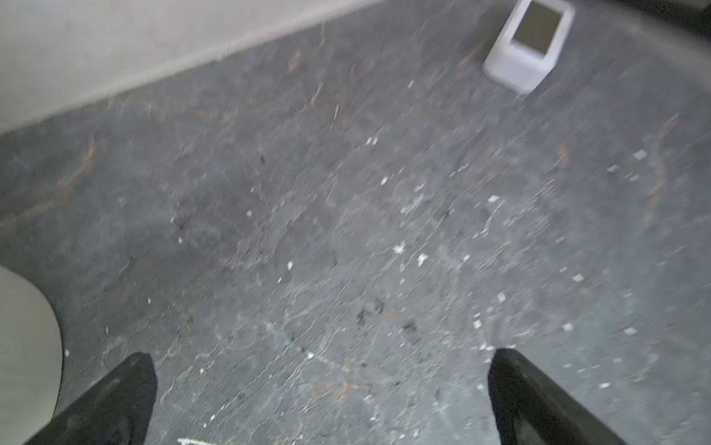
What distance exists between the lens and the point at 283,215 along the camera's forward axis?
1.190 feet

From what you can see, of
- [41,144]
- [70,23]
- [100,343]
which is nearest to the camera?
[100,343]

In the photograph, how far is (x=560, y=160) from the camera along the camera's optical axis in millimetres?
437

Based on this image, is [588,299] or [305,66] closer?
[588,299]

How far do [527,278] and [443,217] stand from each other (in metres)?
0.10

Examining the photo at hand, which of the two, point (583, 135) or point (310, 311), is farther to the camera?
point (583, 135)

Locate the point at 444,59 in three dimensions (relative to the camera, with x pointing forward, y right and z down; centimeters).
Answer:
(48.6, 12.6, -21.9)

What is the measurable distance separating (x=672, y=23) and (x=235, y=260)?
330 mm

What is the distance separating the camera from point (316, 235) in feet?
1.18

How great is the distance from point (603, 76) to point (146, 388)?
2.056 feet

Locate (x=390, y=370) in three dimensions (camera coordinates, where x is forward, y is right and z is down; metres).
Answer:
(0.321, 0.029, 0.118)

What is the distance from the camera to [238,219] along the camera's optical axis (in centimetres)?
35.4

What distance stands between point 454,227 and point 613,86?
0.33 m

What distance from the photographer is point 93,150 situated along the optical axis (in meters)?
0.36

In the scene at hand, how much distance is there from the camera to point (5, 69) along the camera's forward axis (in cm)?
33.1

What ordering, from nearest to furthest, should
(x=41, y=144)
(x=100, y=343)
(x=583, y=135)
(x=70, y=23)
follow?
(x=100, y=343), (x=70, y=23), (x=41, y=144), (x=583, y=135)

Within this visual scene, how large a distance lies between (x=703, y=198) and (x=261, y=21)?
0.59 meters

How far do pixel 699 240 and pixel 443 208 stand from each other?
277 millimetres

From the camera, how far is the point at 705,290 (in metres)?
0.39

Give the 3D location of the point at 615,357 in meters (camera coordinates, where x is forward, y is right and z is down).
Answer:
(0.352, 0.232, 0.111)

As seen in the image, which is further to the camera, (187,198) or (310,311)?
(187,198)

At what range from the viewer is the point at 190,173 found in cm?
36.8

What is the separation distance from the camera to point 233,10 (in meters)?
0.43
